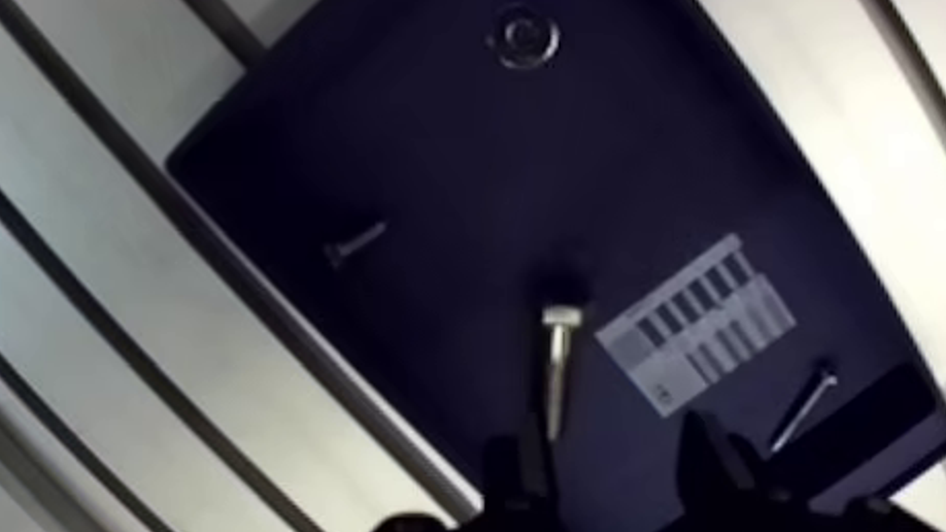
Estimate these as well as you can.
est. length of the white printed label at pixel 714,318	1.9 in.
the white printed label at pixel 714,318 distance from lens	8.8 in.
